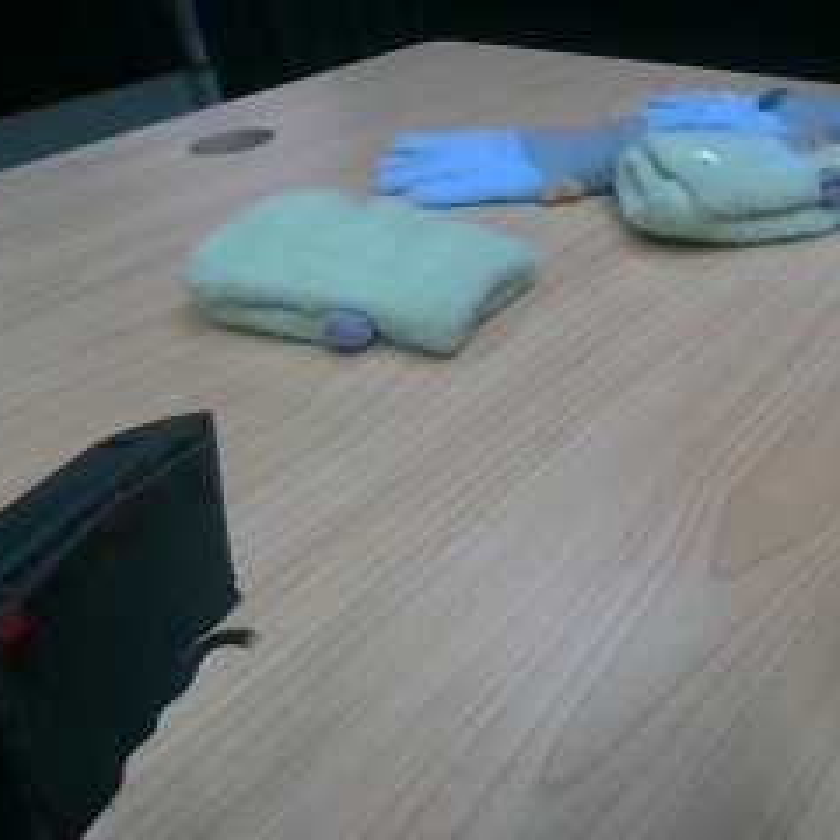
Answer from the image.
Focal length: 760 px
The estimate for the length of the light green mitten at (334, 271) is 4.3 inches.
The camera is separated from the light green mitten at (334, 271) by 9.9 inches.
